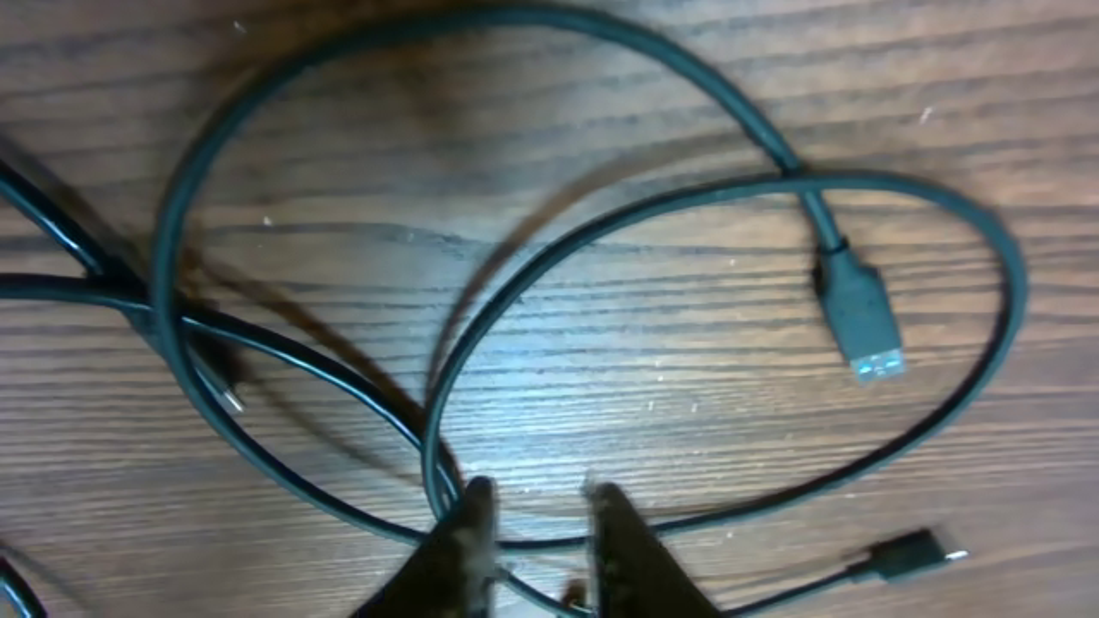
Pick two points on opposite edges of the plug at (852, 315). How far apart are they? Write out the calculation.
Real size ≈ 1.4 cm
Edges: (828, 324), (888, 304)
Apparent size = sqrt((888 - 828)^2 + (324 - 304)^2) = 63 px
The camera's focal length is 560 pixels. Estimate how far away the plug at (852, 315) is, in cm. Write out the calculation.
Distance from the camera = focal length * real size / apparent size = 560 * 1.4 / 63 = 12.4 cm
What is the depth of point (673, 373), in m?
0.148
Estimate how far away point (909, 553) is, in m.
0.209
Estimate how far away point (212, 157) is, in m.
0.097
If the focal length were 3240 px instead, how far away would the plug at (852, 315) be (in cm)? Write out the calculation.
Distance from the camera = focal length * real size / apparent size = 3240 * 1.4 / 63 = 72.0 cm
